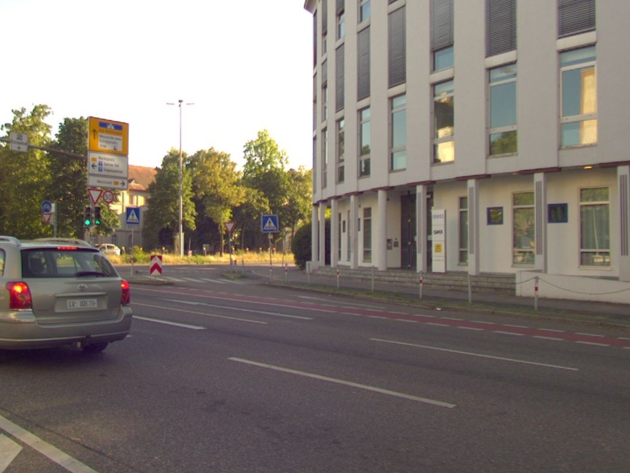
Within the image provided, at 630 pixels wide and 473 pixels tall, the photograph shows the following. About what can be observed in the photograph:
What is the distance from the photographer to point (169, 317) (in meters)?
11.7

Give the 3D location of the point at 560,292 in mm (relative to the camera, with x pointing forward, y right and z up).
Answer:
(19668, 7247, -1616)

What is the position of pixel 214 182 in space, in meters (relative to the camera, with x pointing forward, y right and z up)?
(55.30, -9.60, 5.00)

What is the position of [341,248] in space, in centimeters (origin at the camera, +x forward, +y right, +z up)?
(3449, 139, -68)

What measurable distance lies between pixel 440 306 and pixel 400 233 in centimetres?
1154

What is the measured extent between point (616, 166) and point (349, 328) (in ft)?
46.3

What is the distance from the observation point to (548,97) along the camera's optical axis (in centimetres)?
2137

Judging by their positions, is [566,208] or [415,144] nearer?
[566,208]

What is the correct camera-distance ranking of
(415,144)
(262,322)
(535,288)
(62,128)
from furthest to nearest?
(62,128) > (415,144) > (535,288) > (262,322)

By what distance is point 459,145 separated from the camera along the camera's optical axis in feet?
77.3

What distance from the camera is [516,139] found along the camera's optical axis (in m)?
22.2

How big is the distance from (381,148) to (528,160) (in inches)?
271

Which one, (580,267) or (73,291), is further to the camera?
(580,267)

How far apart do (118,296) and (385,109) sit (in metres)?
21.5

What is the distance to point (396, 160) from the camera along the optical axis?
2647cm

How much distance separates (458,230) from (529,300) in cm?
636

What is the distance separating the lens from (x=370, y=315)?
14.3m

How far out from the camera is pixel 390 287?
24.3 meters

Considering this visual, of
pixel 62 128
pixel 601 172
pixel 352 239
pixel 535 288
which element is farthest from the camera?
pixel 62 128

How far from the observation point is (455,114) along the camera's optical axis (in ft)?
86.2

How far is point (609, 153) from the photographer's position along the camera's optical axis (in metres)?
20.3

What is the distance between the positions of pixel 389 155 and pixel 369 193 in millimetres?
3720
